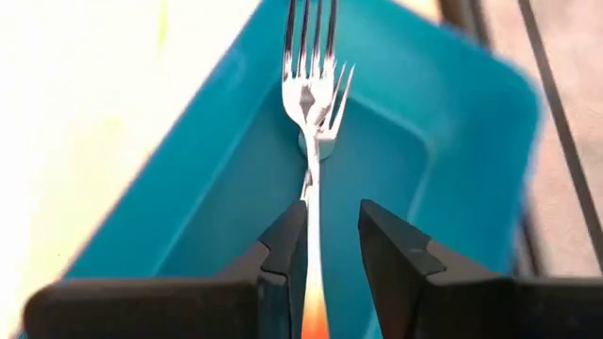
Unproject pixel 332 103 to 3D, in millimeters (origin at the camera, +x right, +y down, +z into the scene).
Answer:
(17, -35, 163)

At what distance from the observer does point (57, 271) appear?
0.137 meters

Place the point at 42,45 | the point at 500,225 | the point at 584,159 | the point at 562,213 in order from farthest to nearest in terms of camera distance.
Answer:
the point at 584,159 → the point at 562,213 → the point at 42,45 → the point at 500,225

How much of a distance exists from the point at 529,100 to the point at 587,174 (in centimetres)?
13.2

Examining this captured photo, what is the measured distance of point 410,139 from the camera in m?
0.190

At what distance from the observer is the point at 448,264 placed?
6.3 cm

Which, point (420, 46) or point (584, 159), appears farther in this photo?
point (584, 159)

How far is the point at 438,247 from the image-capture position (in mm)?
71

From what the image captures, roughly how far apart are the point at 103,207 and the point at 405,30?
6.61 inches

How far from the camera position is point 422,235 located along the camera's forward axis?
7.7 cm

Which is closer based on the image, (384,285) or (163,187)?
(384,285)

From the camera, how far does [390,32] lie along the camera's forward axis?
5.79 inches

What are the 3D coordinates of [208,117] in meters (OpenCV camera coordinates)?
(-0.040, -0.022, 0.135)

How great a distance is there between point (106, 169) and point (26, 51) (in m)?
0.080

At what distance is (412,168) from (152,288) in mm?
173

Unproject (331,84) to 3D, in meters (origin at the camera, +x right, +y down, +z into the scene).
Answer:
(0.016, -0.042, 0.154)

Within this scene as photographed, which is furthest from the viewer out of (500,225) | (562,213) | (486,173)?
(562,213)

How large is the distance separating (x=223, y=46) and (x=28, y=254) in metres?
0.145

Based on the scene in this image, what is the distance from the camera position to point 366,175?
178 mm

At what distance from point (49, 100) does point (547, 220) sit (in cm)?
29.1

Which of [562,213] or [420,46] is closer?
[420,46]

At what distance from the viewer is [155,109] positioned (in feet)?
0.544

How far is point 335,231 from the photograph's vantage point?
6.51 inches
